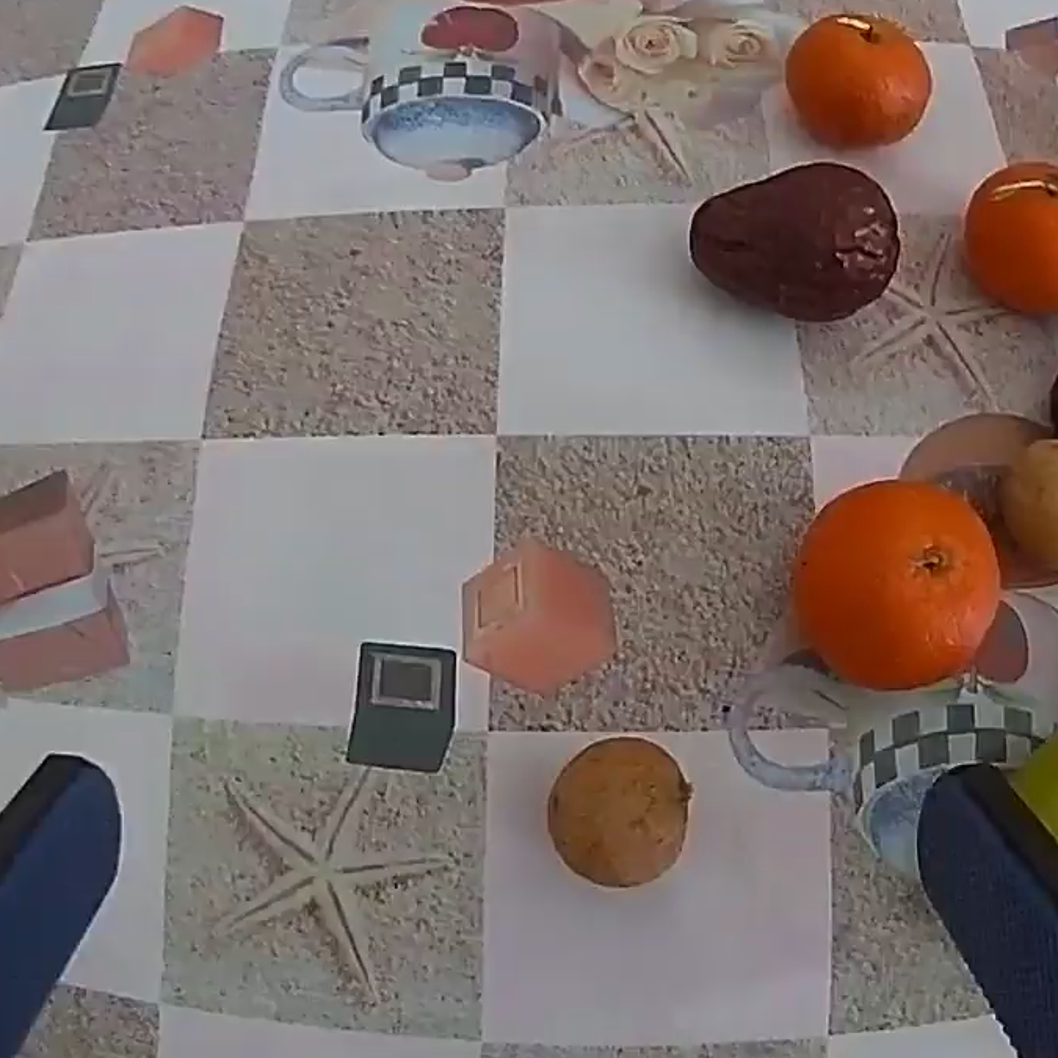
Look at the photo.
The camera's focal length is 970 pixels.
Q: If detections are sorted by top-left-origin y in ascending order, which comes first, the small brown round fruit at x=619, y=803 or the smaller brown fruit at x=1055, y=513?
A: The smaller brown fruit.
Q: If the image were rotated 180 degrees, which side of the smaller brown fruit at x=1055, y=513 would the small brown round fruit at x=619, y=803 be on, right or left?
A: Right.
